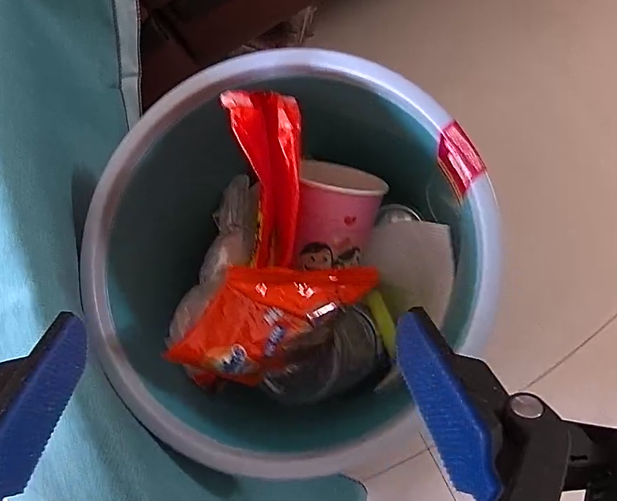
1. Tell me by how much point (535, 168) is farther from the camera than point (473, 285). I need it in cm. Roughly is fine.
About 40 cm
2. How far from the camera would you say point (140, 246) is, in cm? Roughly is fine.
About 29 cm
3. How far is point (335, 491) from me, looking through this camera, in cm? Roughly is fine.
About 29 cm
4. Is point (179, 469) at less than 10 cm from the camera?
No
